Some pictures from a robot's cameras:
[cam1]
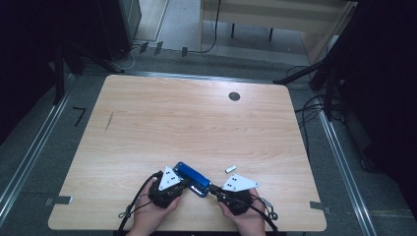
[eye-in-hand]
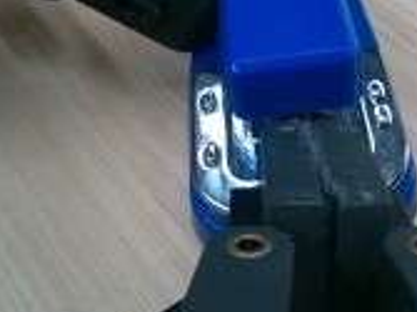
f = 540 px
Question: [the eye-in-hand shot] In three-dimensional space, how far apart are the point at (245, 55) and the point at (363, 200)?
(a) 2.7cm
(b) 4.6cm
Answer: a

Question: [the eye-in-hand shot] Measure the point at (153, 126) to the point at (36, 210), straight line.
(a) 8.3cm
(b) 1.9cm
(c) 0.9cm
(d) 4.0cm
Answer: d

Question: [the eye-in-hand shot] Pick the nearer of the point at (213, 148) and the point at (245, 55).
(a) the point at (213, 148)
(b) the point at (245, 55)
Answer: b

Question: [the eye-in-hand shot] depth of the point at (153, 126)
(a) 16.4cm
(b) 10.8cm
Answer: a

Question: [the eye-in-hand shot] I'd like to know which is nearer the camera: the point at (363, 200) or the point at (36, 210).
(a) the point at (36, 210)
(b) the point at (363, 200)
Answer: b

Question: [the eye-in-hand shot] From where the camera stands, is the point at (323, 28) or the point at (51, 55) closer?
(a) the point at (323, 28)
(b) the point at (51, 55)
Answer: a

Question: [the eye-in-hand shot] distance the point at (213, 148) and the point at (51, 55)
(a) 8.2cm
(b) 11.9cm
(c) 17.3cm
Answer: a

